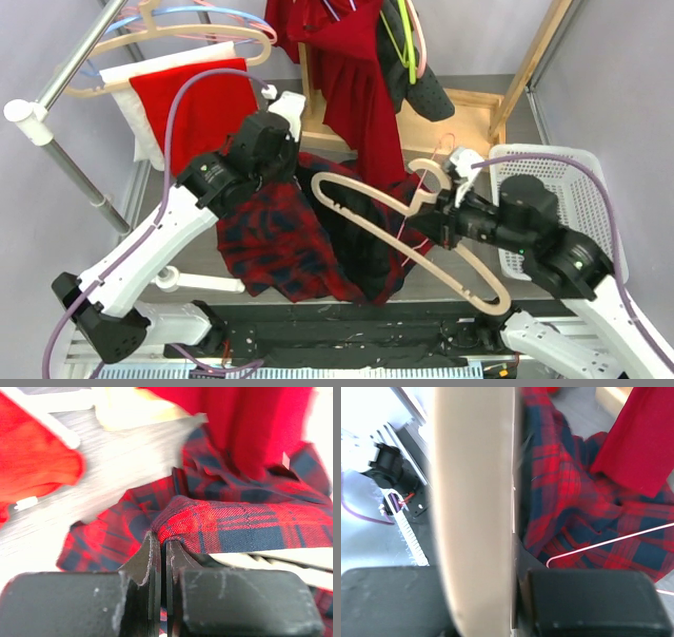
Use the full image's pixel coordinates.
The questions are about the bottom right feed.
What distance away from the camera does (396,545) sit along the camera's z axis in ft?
1.734

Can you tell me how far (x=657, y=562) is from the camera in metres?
0.350

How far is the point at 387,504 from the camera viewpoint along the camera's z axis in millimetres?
585

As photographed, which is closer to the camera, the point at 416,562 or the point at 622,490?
the point at 622,490

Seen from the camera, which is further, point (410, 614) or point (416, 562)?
point (416, 562)

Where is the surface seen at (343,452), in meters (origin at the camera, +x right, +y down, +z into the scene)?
(-0.317, -0.115, 0.387)

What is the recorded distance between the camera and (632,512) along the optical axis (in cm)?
38.6

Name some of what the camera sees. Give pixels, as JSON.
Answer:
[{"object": "skirt", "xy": [570, 501]}, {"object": "hanger bar", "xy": [473, 491]}, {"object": "thin pink wire hanger", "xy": [611, 541]}]

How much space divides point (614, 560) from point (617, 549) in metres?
0.021

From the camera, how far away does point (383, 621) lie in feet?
0.097

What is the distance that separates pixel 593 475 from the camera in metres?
0.338

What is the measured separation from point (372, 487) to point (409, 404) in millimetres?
279

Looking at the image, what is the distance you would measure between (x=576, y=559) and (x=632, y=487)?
0.169 meters

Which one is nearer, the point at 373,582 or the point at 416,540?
the point at 373,582

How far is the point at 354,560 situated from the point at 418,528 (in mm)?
207

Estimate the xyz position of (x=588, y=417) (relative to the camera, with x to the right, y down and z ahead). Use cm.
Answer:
(20.1, -23.5, 50.4)

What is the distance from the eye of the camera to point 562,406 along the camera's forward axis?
0.536 meters

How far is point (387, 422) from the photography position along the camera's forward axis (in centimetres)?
71.4
